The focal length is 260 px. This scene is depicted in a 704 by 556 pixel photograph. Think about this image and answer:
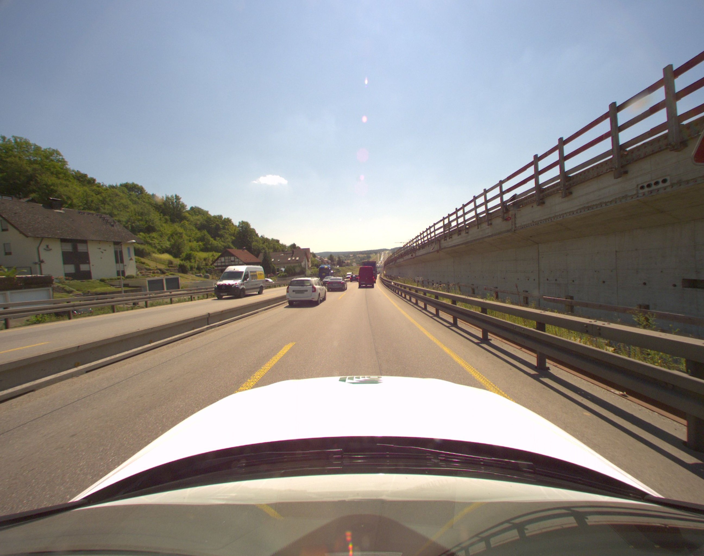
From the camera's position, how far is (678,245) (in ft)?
20.0

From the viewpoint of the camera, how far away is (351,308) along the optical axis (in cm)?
1293

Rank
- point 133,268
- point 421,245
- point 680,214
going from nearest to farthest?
point 680,214 → point 421,245 → point 133,268

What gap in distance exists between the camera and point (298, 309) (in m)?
12.7

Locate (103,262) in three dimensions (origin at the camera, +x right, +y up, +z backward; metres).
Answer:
(-37.05, 1.95, -38.45)

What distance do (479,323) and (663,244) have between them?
5.06m

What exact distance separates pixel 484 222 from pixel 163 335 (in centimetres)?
1358

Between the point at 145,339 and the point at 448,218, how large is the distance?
16.9m

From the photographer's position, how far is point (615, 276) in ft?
25.1

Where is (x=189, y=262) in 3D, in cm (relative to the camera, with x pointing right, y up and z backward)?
(-4419, 361, -6956)

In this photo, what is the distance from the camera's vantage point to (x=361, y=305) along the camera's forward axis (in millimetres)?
14040

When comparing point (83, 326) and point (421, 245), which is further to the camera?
point (421, 245)

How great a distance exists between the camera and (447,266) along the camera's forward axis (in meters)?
22.5

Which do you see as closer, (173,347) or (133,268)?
(173,347)

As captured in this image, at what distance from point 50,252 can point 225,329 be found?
41.8 m

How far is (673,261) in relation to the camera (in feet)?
20.3

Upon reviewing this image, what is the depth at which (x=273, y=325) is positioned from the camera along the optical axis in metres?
8.47

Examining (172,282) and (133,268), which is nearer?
(172,282)

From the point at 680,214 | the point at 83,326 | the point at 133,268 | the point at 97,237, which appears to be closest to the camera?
the point at 680,214

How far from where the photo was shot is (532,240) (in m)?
10.7

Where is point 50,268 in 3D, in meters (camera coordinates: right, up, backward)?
(-37.63, 0.95, -32.32)

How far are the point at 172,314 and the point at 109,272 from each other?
39.5 meters

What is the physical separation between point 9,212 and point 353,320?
4708cm
